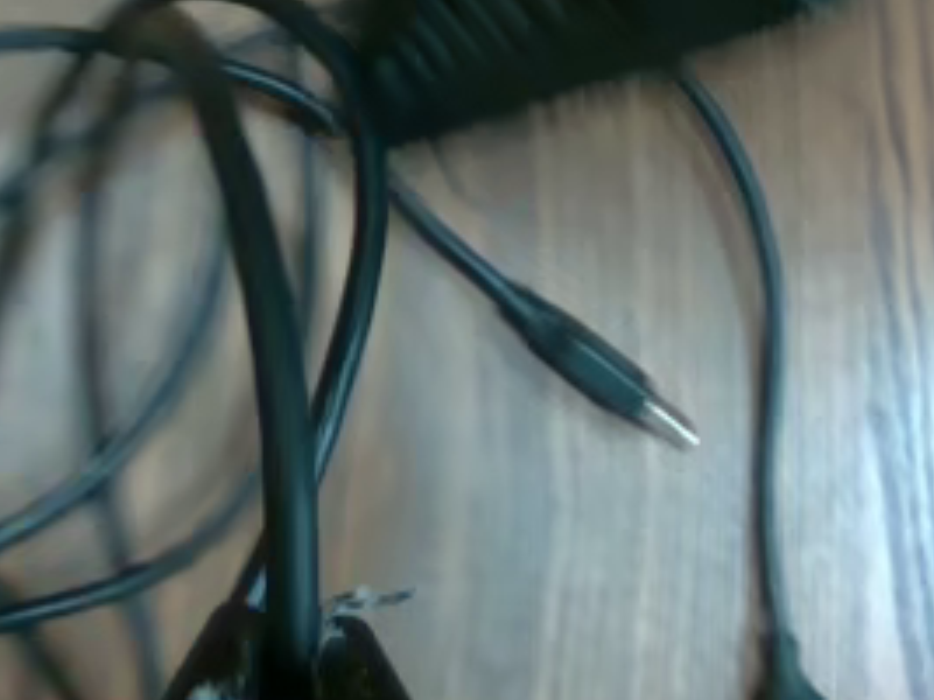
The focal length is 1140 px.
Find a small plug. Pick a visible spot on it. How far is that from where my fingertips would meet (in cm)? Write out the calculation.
Where the fingertips would meet: at (295, 666), depth ≈ 9.5 cm
Small plug: at (564, 344), depth ≈ 24.6 cm
Forward = object depth − fingertip depth = 24.6 − 9.5 = 15.1 cm
Right of the fingertips ≈ 5.7 cm
Down from the fingertips ≈ -1.6 cm
Straight-line distance = √(forward² + right² + down²) = √(15.1² + 5.7² + (-1.6)²) = 16.2 cm
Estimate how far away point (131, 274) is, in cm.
24.5
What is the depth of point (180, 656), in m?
0.238
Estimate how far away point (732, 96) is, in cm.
25.8
